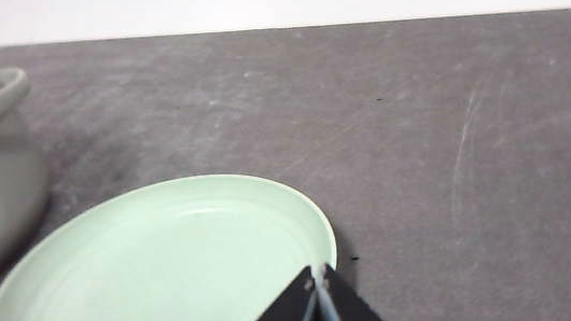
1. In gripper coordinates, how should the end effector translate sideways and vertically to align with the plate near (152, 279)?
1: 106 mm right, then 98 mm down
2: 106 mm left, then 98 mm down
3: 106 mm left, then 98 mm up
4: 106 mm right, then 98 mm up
2
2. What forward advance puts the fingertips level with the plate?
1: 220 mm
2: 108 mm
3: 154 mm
3
